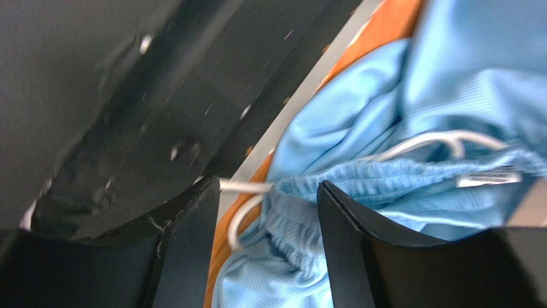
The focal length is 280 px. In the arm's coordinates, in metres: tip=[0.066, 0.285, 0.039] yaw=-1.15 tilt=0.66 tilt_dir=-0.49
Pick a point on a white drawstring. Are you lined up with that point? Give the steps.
White drawstring: at (247, 187)
Going straight down, the gripper lands at: (243, 160)
Gap right in the picture ≈ -0.001 m
Gap up in the picture ≈ -0.018 m
Picture right, in the arm's axes = (cos(yaw), sin(yaw)) = (cos(-1.15), sin(-1.15)) = (0.408, -0.913)
Picture up, in the arm's axes = (-sin(yaw), cos(yaw)) = (0.913, 0.408)
Move = gap right × picture right + gap up × picture up = -0.001 × (0.408, -0.913) + (-0.018) × (0.913, 0.408) = (-0.017, -0.006) m
New position = tip + move = (0.066, 0.285) + (-0.017, -0.006) = (0.049, 0.279) m
Distance to move = √((-0.017)² + (-0.006)²) = 0.018 m
Lined up (within 0.02 m)? 0.018 < 0.02, so yes
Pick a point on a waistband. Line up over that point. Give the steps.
Waistband: at (359, 182)
Going straight down, the gripper lands at: (243, 160)
Gap right in the picture ≈ 0.057 m
Gap up in the picture ≈ -0.012 m
Picture right, in the arm's axes = (cos(yaw), sin(yaw)) = (cos(-1.15), sin(-1.15)) = (0.408, -0.913)
Picture up, in the arm's axes = (-sin(yaw), cos(yaw)) = (0.913, 0.408)
Move = gap right × picture right + gap up × picture up = 0.057 × (0.408, -0.913) + (-0.012) × (0.913, 0.408) = (0.012, -0.057) m
New position = tip + move = (0.066, 0.285) + (0.012, -0.057) = (0.078, 0.228) m
Distance to move = √(0.012² + (-0.057)²) = 0.058 m
Already lined up (within 0.02 m)? 0.058 ≥ 0.02, so no
